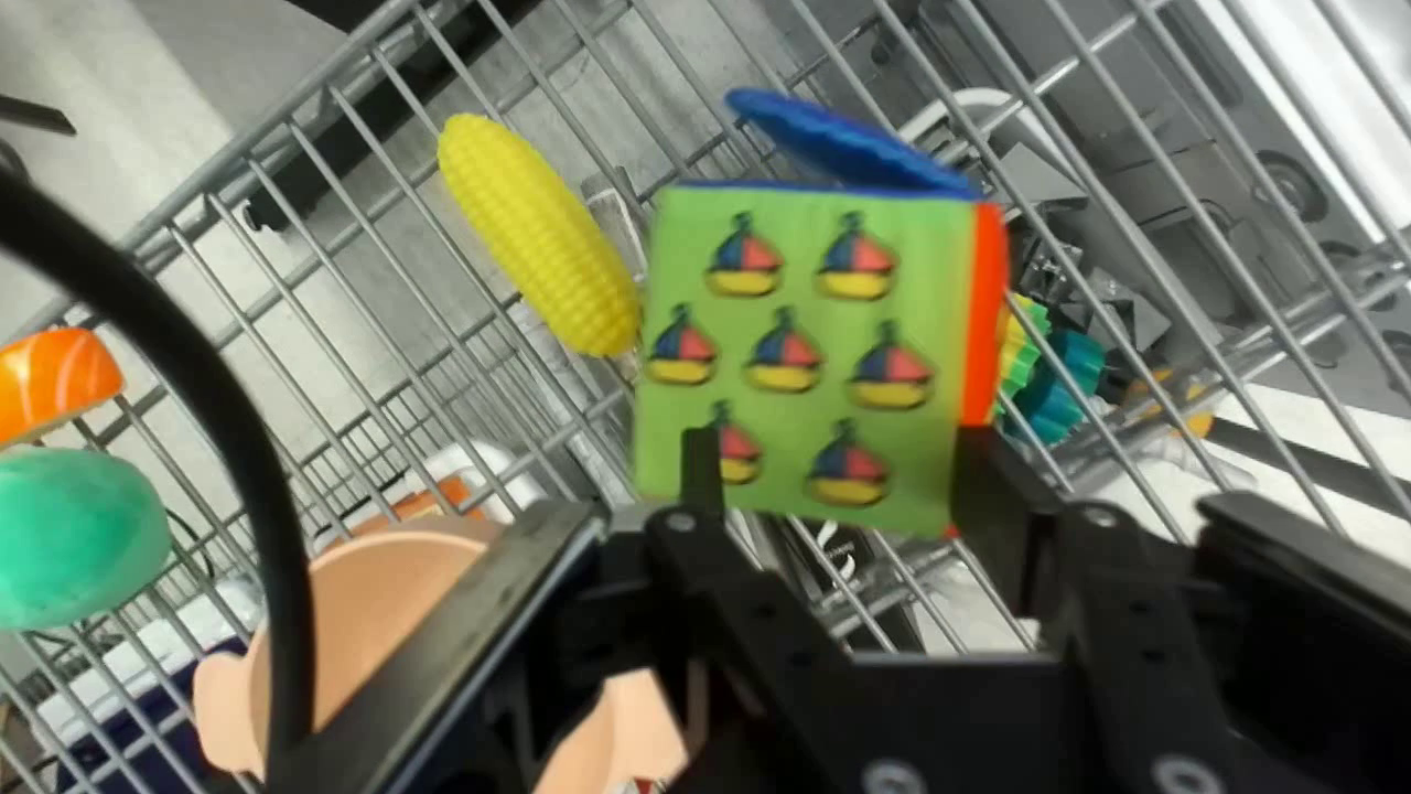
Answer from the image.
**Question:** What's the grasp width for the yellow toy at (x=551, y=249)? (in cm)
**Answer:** Roughly 3 cm

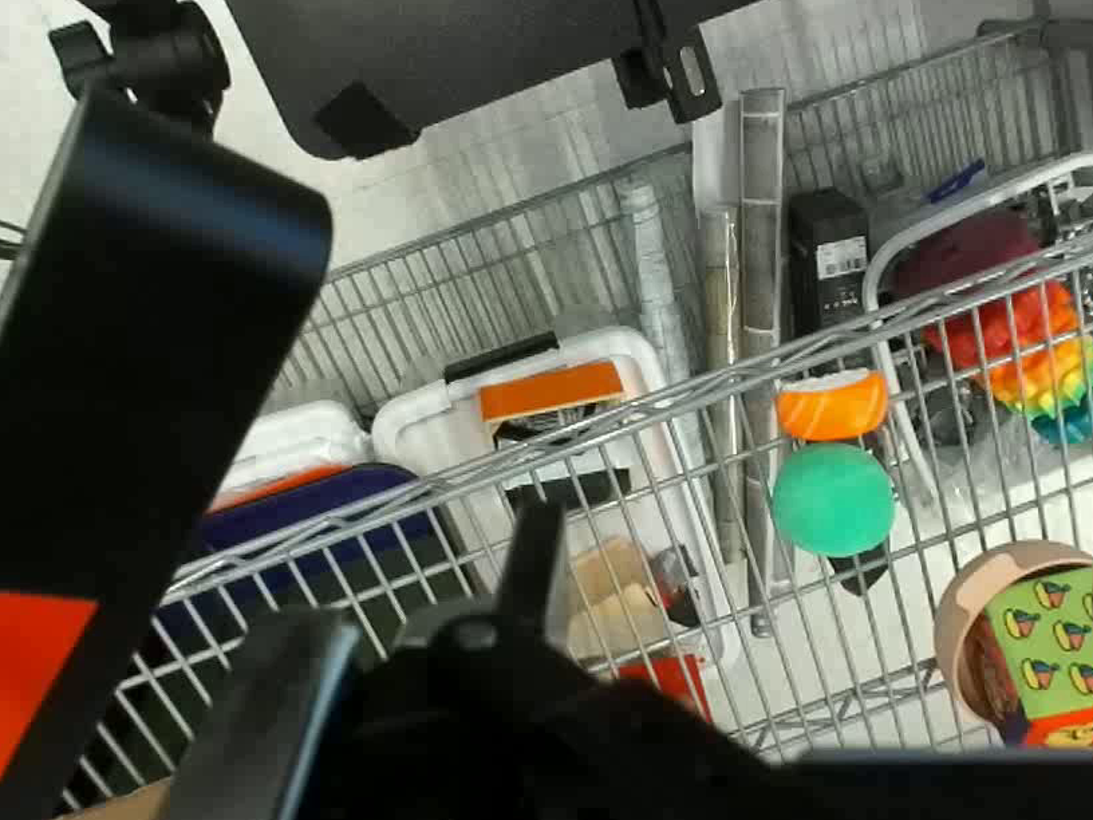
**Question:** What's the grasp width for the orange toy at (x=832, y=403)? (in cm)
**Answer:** Roughly 4 cm

